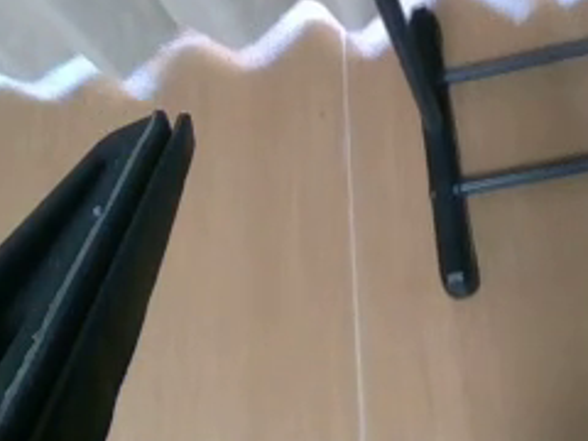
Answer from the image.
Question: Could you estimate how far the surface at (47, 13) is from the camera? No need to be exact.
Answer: Somewhere near 1135 millimeters.

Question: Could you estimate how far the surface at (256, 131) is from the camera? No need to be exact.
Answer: Somewhere near 1108 millimeters.

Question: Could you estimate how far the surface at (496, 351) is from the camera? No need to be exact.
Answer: Somewhere near 847 millimeters.

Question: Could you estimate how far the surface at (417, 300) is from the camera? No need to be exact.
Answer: Somewhere near 910 millimeters.

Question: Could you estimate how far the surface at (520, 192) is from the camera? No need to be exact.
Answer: Somewhere near 914 millimeters.

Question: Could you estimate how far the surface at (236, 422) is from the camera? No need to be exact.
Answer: Somewhere near 934 millimeters.

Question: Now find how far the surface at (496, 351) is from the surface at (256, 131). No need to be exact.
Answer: Roughly 453 millimeters in a straight line.

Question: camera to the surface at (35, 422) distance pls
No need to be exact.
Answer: I'd say 117 millimeters.

